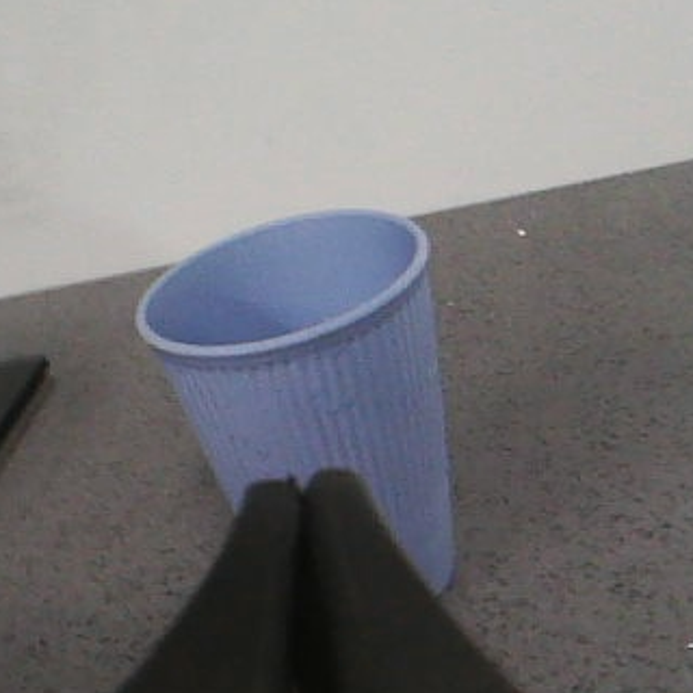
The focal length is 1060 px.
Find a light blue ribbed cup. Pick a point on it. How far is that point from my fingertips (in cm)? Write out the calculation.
Where the fingertips would meet: at (317, 553), depth ≈ 11.7 cm
Light blue ribbed cup: at (334, 386), depth ≈ 26.0 cm
Forward = object depth - fingertip depth = 26.0 - 11.7 = 14.3 cm
Right of the fingertips ≈ 0.5 cm
Down from the fingertips ≈ -0.2 cm
Total distance = sqrt(forward^2 + right^2 + down^2) = sqrt(14.3^2 + 0.5^2 + (-0.2)^2) = 14.3 cm
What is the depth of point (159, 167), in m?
0.590
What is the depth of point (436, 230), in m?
0.558
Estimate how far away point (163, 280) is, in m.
0.307
